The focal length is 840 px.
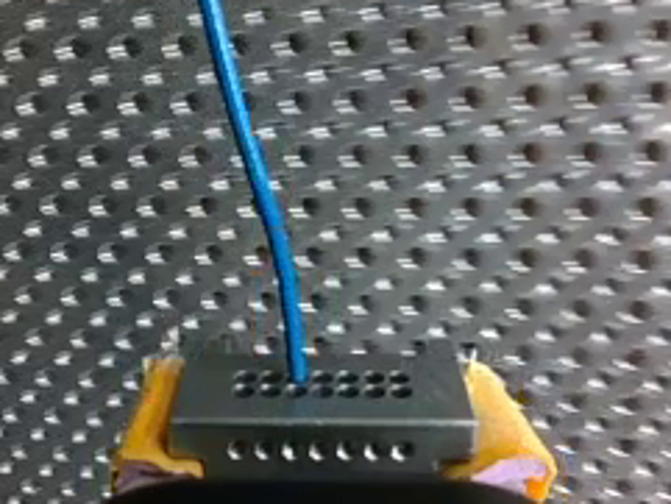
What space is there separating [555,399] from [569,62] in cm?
13.1

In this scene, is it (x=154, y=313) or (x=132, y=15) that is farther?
(x=154, y=313)

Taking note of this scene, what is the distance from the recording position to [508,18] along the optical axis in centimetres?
27.8

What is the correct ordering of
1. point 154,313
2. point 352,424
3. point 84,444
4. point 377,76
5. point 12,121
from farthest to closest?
point 84,444, point 154,313, point 12,121, point 377,76, point 352,424

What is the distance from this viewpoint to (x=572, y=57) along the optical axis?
281 millimetres

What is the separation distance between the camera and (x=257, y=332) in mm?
339

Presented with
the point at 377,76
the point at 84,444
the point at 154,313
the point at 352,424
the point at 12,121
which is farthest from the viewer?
the point at 84,444

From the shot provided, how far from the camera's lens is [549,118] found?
289 mm

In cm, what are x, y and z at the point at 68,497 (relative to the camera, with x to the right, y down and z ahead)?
(-12.5, 11.5, 38.7)

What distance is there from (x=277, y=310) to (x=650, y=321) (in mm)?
141

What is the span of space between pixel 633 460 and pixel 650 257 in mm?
88

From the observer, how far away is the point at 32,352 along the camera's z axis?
357mm

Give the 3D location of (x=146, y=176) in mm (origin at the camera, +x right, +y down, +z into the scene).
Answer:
(-72, -29, 317)

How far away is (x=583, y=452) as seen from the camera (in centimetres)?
34.0

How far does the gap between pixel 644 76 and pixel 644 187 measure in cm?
3.9

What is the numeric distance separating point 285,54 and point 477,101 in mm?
68

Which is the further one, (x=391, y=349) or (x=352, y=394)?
(x=391, y=349)

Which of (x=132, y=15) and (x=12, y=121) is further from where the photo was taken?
(x=12, y=121)

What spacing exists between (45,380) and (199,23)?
0.174m

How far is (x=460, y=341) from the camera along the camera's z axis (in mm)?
328

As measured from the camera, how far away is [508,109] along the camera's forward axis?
0.952 ft

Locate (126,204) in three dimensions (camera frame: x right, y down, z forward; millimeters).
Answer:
(-81, -18, 323)

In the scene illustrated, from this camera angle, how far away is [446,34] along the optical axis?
0.928 ft
